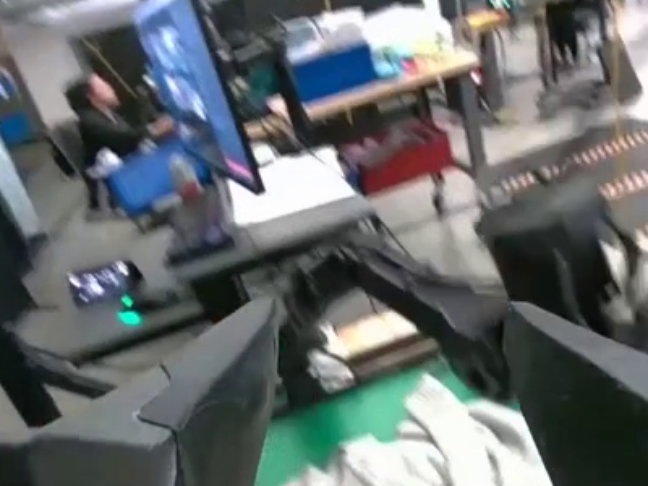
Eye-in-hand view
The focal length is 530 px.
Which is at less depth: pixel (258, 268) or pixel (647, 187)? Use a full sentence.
Between pixel (258, 268) and pixel (647, 187), the one more in the foreground is pixel (258, 268).
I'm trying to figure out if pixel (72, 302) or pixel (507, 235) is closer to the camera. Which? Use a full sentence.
Comparing how far pixel (72, 302) and pixel (507, 235) are from the camera, the nearer is pixel (507, 235).
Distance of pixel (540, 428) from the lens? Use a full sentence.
The z-distance from the camera to pixel (540, 428) is 90 millimetres.
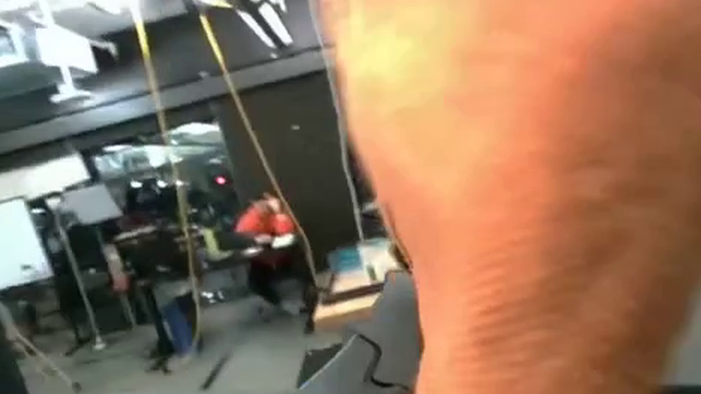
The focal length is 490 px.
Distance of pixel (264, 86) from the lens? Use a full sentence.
The z-distance from the camera to pixel (264, 86) is 4386 millimetres.
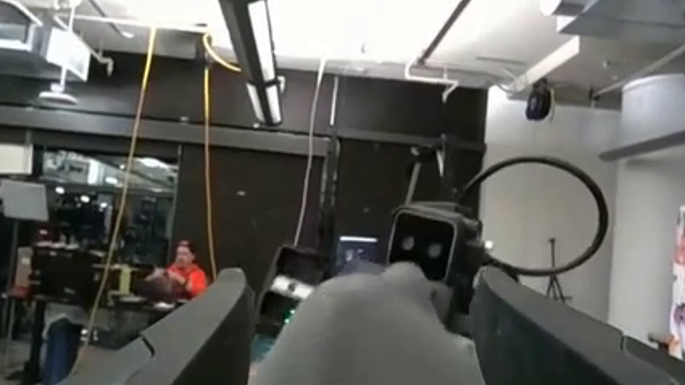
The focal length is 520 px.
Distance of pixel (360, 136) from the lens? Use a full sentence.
The z-distance from the camera to pixel (360, 136) is 4882 millimetres.
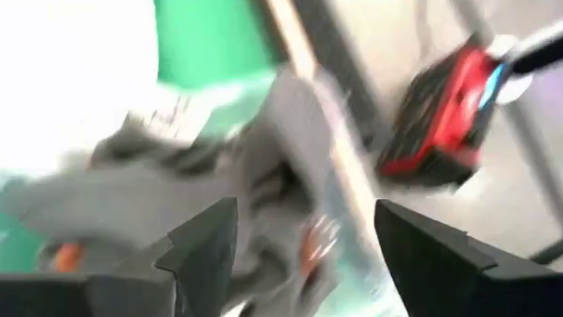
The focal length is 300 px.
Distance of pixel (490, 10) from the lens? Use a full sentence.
The z-distance from the camera to pixel (490, 10) is 1567 millimetres.
